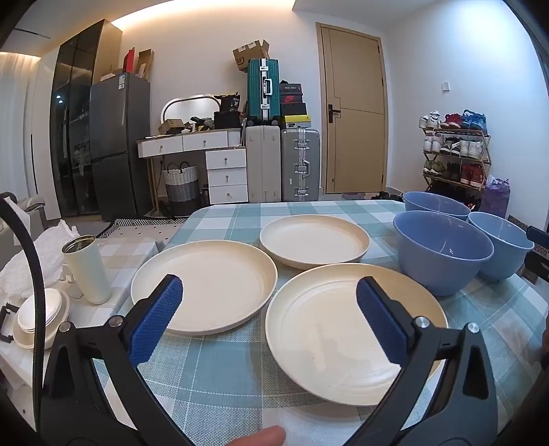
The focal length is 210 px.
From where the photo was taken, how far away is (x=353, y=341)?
16.2cm

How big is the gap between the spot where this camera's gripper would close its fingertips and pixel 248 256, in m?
0.182

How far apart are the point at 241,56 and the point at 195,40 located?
64.7cm

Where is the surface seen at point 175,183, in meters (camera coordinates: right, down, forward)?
(-0.805, -0.270, 1.685)

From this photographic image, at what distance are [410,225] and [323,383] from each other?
10.06 inches

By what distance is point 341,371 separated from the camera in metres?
0.131

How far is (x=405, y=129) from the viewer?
1957 mm

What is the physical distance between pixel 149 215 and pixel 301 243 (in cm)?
186.7

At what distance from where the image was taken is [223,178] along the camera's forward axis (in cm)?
174.2

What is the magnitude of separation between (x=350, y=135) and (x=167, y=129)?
6.396 feet

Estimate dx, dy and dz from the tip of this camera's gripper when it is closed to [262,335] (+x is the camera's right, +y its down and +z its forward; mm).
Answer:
(-6, 86, 55)

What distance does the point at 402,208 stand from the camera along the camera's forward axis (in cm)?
55.6

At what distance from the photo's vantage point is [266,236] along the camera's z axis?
37.4 centimetres

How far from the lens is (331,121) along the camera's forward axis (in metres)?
2.123

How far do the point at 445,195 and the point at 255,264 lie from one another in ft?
6.139

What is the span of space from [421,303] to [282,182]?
1.680 metres

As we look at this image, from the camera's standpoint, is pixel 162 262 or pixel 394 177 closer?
pixel 162 262

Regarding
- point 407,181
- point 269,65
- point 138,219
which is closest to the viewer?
point 269,65

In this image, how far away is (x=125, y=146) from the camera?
1.461 metres

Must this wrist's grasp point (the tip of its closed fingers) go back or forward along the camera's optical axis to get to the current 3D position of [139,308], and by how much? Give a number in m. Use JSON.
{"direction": "back", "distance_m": 0.061}

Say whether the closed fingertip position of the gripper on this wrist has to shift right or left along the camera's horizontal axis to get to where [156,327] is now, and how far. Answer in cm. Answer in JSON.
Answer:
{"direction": "left", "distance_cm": 4.8}

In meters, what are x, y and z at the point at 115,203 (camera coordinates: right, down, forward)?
(-1.455, -0.098, 1.616)

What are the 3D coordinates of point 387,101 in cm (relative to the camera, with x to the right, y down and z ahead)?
(150.3, -143.1, 206.7)

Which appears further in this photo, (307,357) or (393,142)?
(393,142)

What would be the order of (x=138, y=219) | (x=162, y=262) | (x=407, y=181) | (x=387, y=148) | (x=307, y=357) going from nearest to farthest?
(x=307, y=357) < (x=162, y=262) < (x=138, y=219) < (x=407, y=181) < (x=387, y=148)

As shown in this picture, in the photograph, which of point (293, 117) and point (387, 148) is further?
point (387, 148)

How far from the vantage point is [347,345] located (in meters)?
0.157
